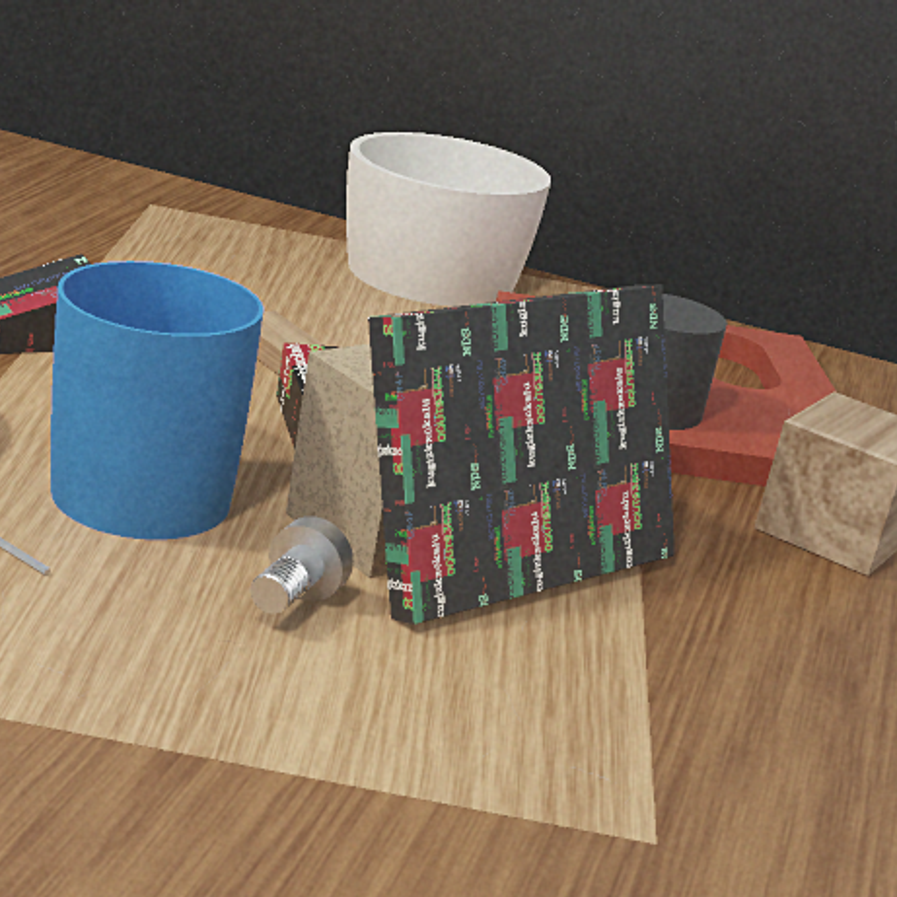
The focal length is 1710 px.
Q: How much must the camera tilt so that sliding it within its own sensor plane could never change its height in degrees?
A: 66°
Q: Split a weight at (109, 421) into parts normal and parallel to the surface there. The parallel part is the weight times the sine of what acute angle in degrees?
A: 88°
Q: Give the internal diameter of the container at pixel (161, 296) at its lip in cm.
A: 7.5 centimetres
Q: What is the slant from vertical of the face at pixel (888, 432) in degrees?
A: 90°
